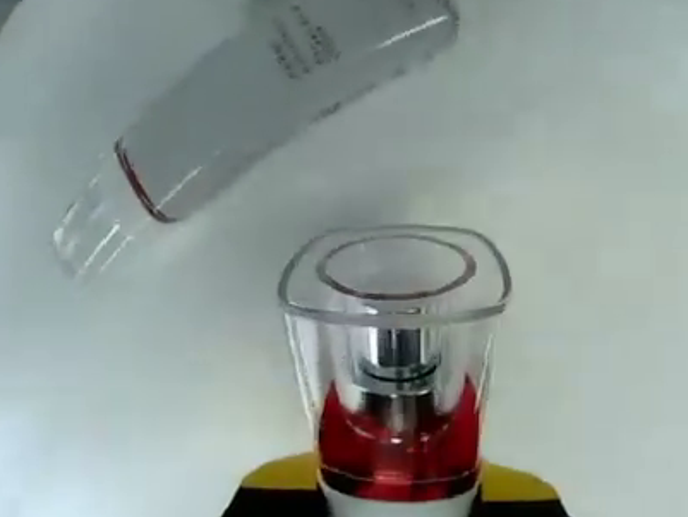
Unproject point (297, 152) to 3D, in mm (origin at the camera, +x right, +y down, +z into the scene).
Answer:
(-14, -30, 100)

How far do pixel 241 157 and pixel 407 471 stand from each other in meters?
0.079

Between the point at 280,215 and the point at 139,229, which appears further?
the point at 280,215

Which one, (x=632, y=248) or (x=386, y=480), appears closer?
(x=386, y=480)

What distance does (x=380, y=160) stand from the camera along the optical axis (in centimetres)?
9.9

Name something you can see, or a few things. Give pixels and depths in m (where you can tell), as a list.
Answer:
- table [652,296]: 0.102 m
- frosted bottle [270,79]: 0.069 m
- clear-capped bottle [395,380]

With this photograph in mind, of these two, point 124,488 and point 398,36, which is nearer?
point 398,36

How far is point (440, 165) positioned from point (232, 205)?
61mm

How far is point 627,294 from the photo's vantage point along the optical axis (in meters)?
0.103

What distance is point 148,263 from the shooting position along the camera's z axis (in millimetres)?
112

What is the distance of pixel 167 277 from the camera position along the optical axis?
0.113 m

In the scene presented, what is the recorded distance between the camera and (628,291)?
0.103 meters

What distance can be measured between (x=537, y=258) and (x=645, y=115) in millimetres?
67

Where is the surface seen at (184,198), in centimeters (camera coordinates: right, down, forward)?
(-3.7, -1.4, 7.8)

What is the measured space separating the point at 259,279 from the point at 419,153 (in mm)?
60

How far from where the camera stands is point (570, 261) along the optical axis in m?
0.102

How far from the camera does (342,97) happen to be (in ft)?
0.242

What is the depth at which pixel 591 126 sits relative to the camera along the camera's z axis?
0.294ft
